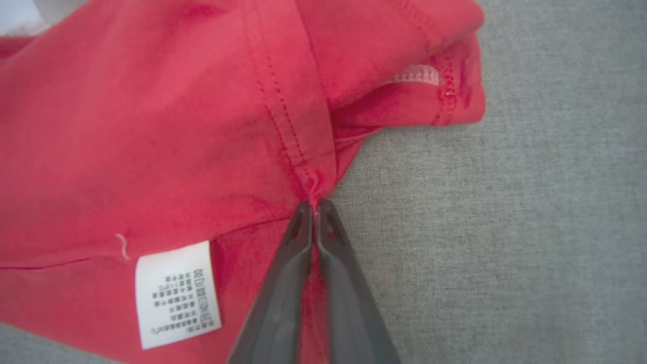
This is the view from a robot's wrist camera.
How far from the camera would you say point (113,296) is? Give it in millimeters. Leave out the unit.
108
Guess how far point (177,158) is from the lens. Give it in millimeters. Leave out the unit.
90
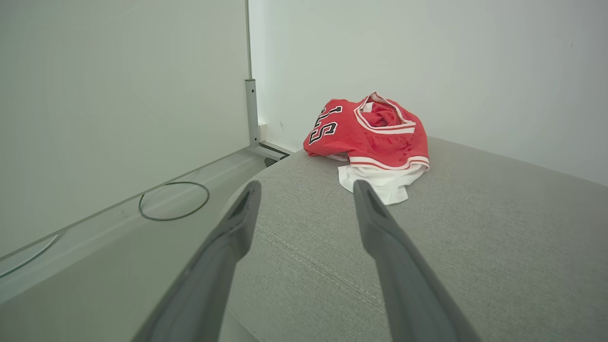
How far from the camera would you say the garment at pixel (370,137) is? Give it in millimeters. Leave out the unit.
404
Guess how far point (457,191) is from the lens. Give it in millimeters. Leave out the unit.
338
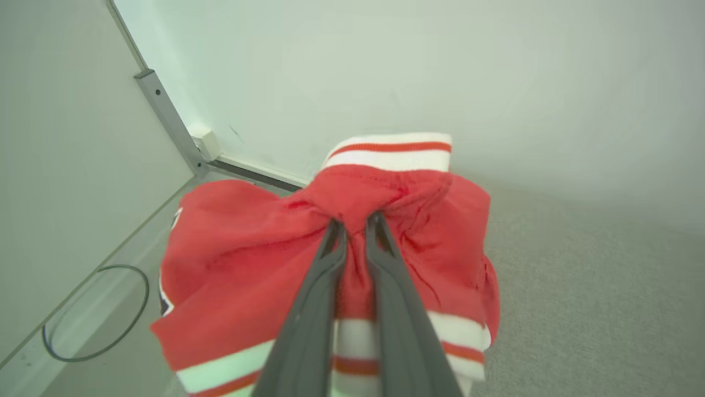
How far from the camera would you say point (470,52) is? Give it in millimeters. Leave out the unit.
389
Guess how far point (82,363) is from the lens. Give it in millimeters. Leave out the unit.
492
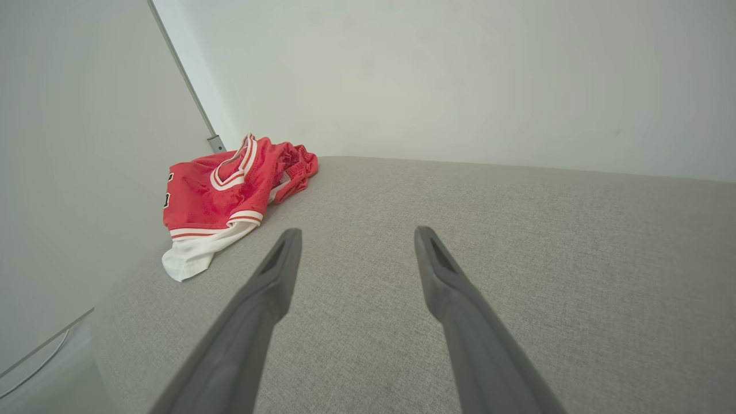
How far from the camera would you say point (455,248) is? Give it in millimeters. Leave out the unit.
260
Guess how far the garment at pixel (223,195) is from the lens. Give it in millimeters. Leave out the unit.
416
